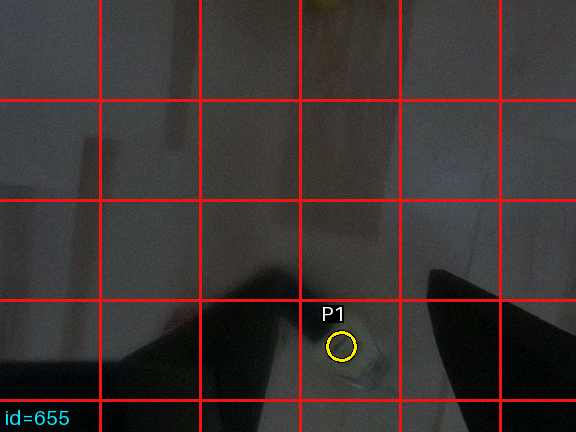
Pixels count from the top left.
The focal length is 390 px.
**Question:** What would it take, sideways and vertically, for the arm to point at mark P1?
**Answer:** 0.1 inches to the left and 2.0 inches down.

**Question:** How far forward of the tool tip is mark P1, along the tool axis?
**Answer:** About 1.5 inches.

